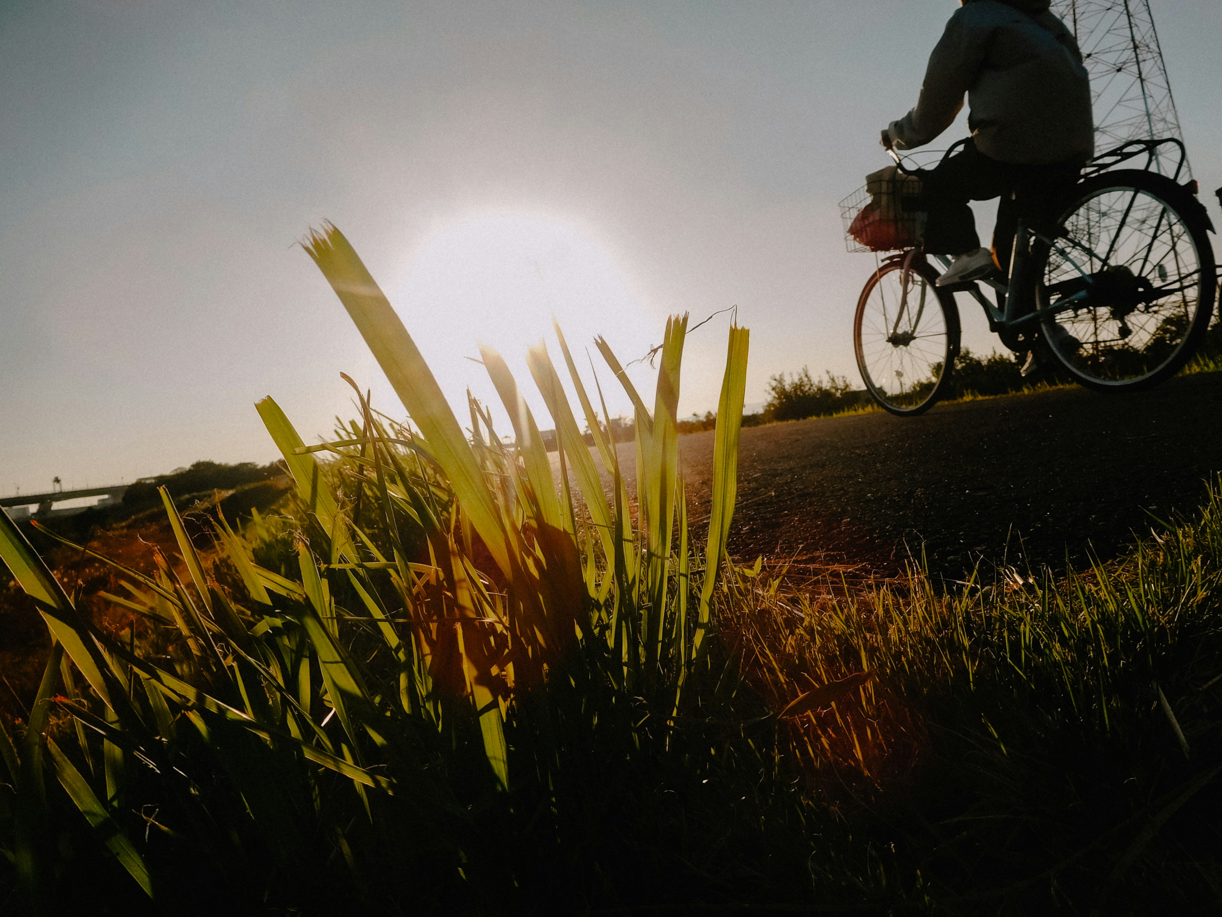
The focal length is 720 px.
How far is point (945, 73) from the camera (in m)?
2.34
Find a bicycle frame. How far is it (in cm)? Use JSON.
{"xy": [1021, 279], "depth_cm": 232.0}
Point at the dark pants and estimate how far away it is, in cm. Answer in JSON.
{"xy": [986, 186], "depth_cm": 251.9}
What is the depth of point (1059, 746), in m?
0.76
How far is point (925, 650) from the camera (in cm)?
87.9
